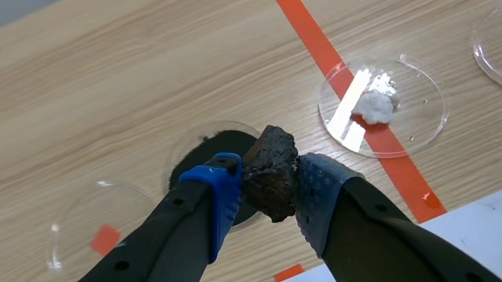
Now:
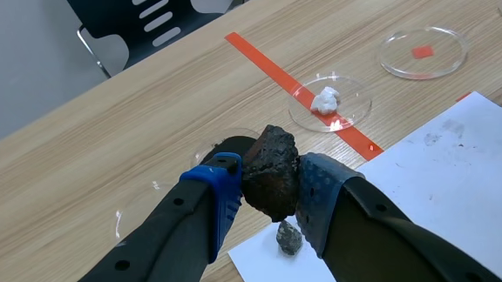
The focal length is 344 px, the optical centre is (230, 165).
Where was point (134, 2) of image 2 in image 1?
out of view
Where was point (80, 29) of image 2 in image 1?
out of view
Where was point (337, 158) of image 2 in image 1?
hidden
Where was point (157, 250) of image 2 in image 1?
on the gripper
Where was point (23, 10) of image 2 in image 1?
out of view
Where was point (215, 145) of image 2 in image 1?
[205, 139]
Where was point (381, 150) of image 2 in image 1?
[442, 209]
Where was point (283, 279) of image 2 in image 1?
out of view
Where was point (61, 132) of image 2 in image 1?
[8, 65]
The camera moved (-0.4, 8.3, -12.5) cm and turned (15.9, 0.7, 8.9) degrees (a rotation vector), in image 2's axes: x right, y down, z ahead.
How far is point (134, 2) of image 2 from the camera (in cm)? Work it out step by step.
In image 1: out of view, so can't triangulate
Depth ≈ 102.4 cm
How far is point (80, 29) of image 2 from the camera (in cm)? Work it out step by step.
In image 1: out of view, so can't triangulate
Depth ≈ 94.7 cm
